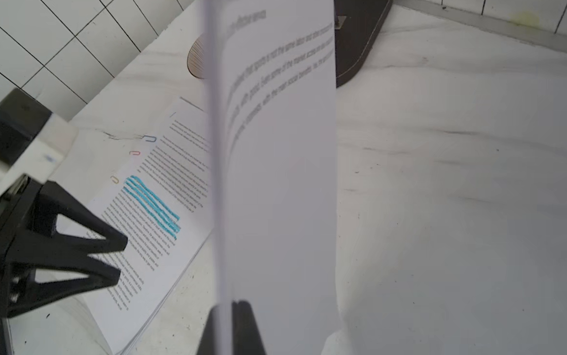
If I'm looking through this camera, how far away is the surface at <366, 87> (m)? Somewhere near 0.437 m.
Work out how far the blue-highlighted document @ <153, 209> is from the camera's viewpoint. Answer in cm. 45.1 cm or so.
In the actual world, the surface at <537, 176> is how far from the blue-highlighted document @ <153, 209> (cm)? Around 43.1 cm.
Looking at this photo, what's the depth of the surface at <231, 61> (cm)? 7.7 cm or so.
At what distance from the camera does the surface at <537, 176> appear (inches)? The camera is 13.6 in from the surface at <537, 176>.
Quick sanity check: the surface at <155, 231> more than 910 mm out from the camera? no
